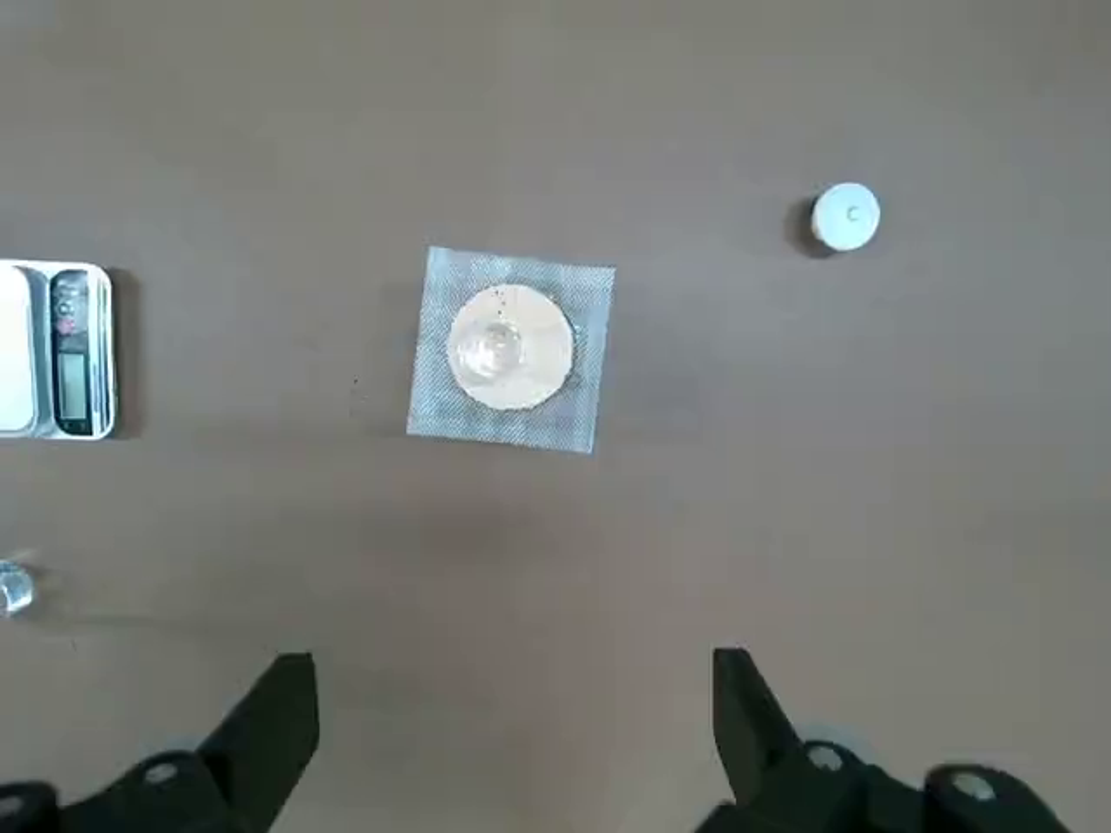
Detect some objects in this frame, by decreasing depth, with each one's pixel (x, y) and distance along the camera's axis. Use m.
1. digital pocket scale: [58, 375], 0.563 m
2. white round cap: [846, 216], 0.530 m
3. blue mesh square: [438, 406], 0.454 m
4. white round cap: [511, 347], 0.443 m

